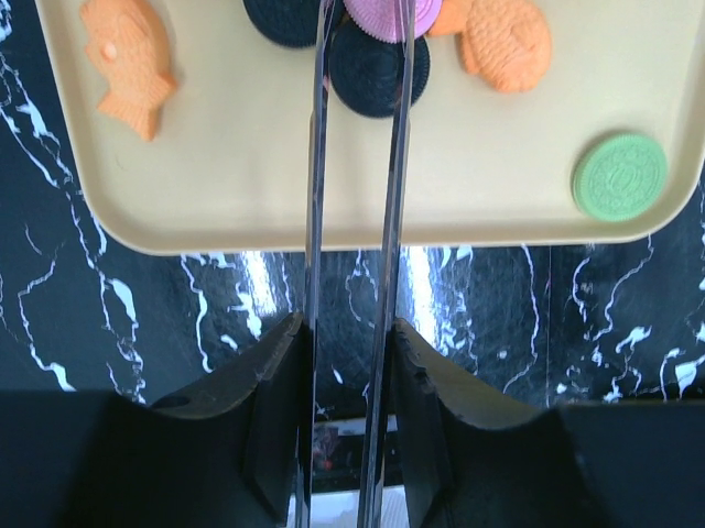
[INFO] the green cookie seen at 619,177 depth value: 216mm.
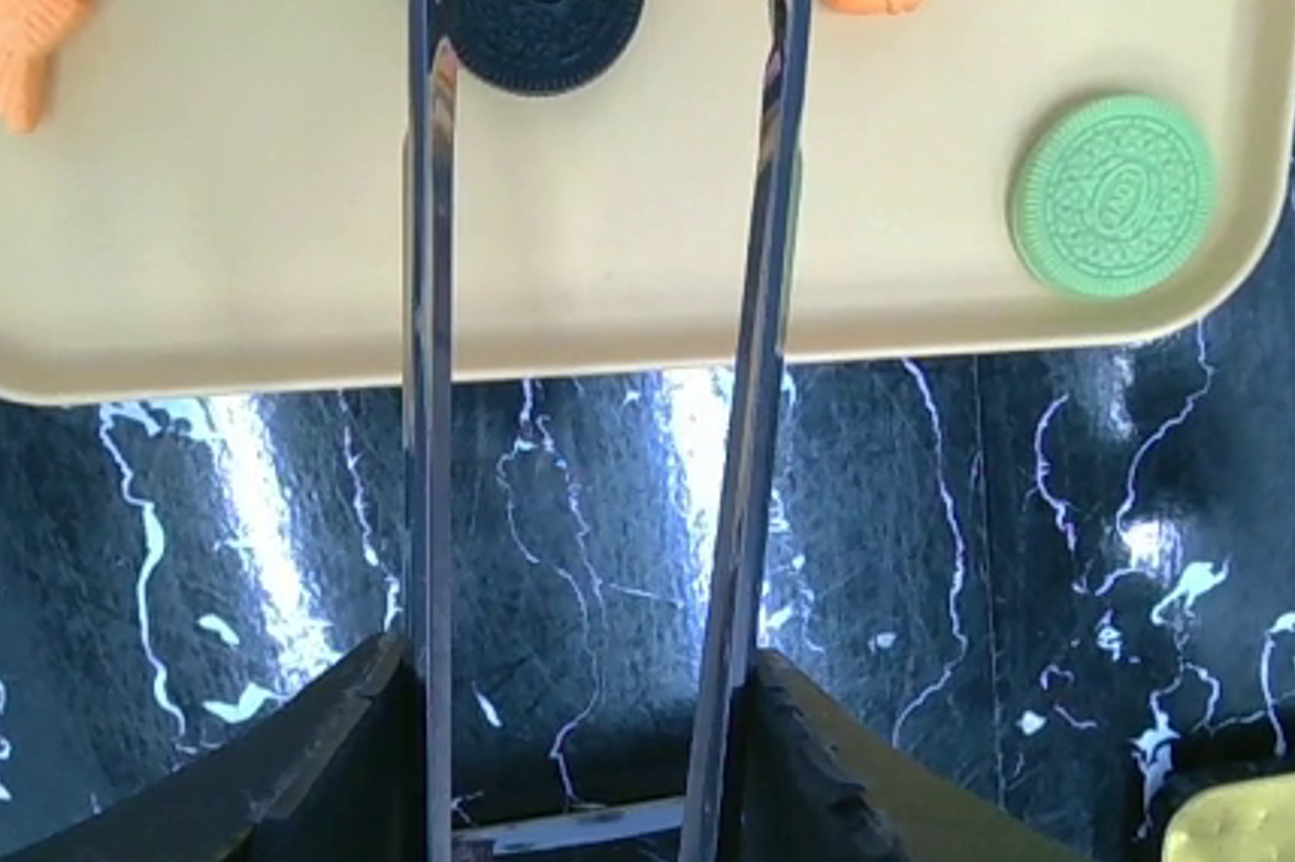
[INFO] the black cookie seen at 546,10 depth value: 241mm.
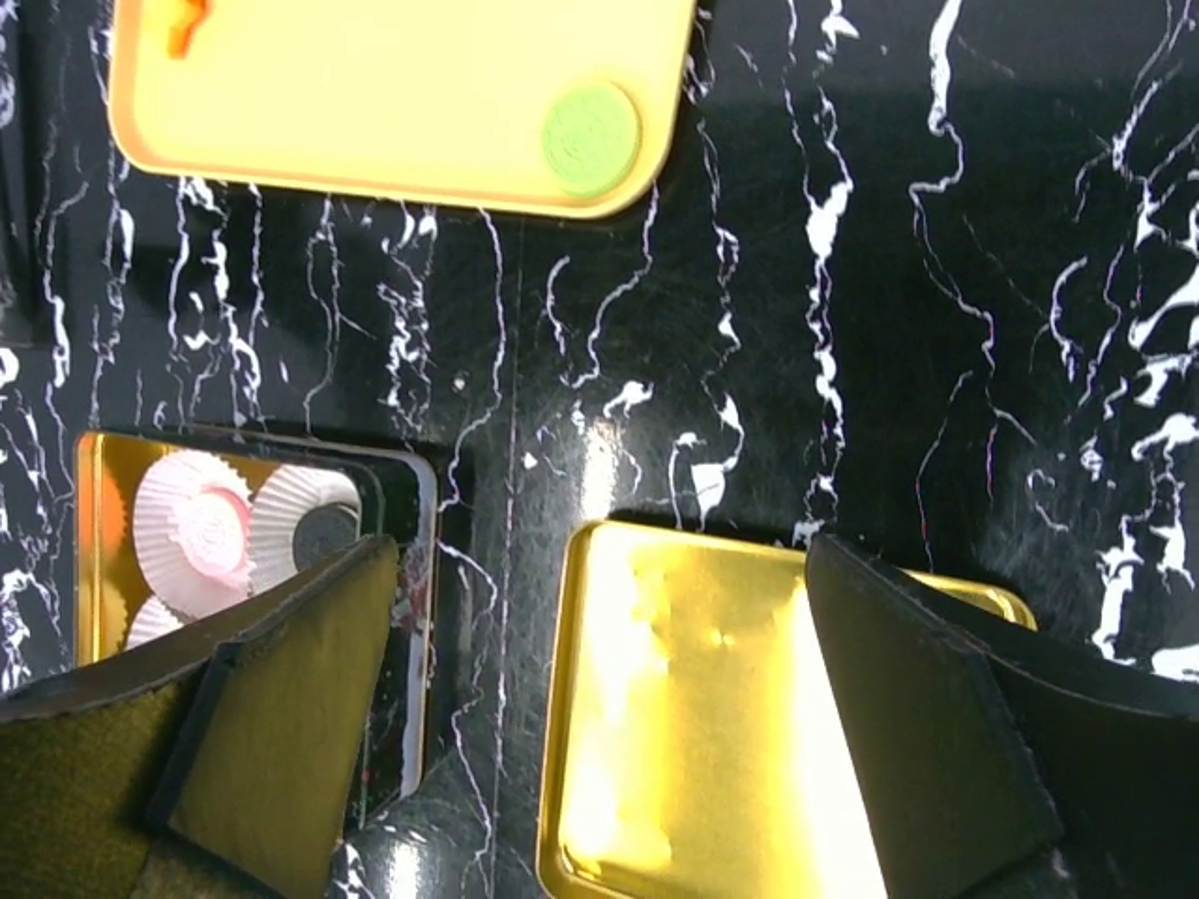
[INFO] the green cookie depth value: 292mm.
